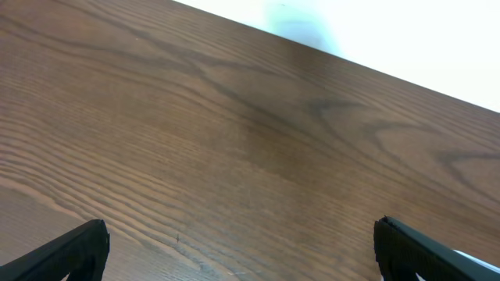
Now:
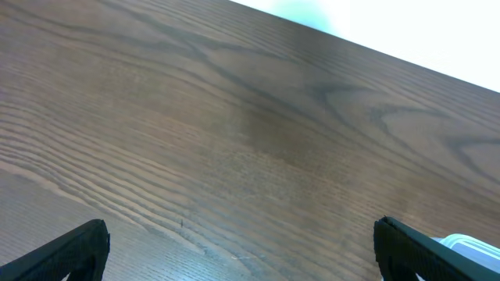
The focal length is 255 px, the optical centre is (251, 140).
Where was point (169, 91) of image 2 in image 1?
[167, 106]
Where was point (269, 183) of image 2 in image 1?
[265, 198]
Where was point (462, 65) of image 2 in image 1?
[450, 83]
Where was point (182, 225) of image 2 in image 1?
[178, 240]
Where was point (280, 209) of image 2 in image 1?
[276, 224]
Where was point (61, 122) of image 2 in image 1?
[59, 137]
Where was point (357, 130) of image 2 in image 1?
[351, 145]
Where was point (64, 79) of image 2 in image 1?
[63, 93]
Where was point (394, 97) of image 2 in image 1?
[387, 113]
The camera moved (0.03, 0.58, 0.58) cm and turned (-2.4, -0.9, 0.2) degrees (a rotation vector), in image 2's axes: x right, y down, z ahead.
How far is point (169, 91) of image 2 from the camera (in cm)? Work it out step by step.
Same point in image 1: (167, 106)
Lens distortion: small
With the camera's turn undone = (167, 106) rotated by (2.4, 0.9, -0.2) degrees = (171, 96)
Shift in y = 96 - 91 = 5 px, too small to triangulate
Depth ≈ 35.6 cm
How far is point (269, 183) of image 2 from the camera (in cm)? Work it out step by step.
Same point in image 1: (265, 198)
Lens distortion: small
With the camera's turn undone = (265, 198) rotated by (2.4, 0.9, -0.2) degrees = (269, 187)
Shift in y = 187 - 183 = 4 px, too small to triangulate
Depth ≈ 32.7 cm
